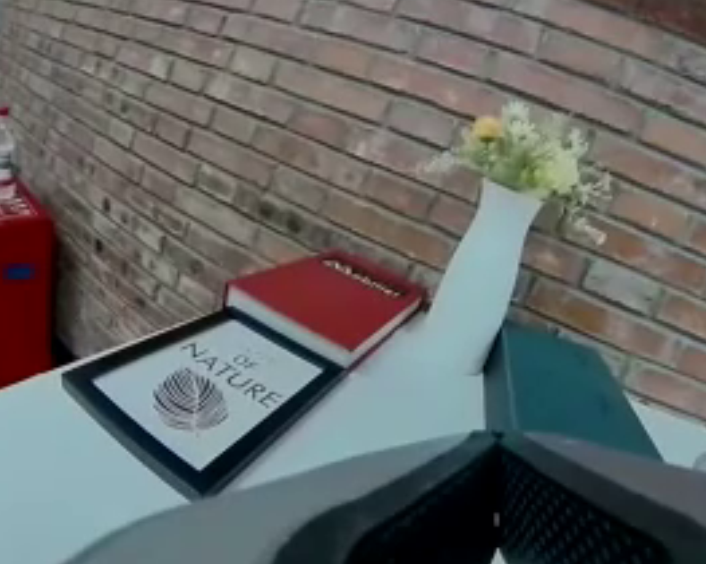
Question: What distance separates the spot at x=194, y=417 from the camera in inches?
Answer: 12.7

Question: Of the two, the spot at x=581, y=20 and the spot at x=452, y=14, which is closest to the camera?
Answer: spot at x=581, y=20

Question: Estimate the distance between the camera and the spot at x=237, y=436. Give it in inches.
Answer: 12.5

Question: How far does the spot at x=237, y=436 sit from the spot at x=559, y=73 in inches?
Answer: 22.8

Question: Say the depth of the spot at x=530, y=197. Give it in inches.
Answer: 16.4

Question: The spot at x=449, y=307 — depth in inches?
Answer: 19.0

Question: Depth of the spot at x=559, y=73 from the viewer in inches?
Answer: 18.7

